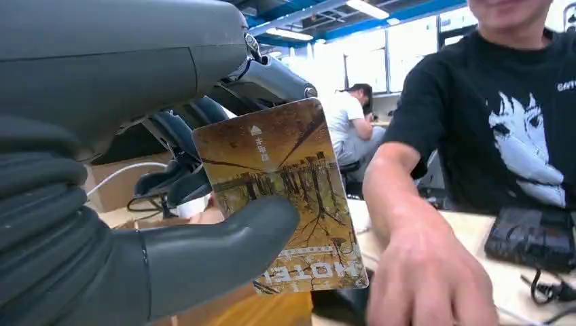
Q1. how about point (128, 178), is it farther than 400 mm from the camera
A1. yes

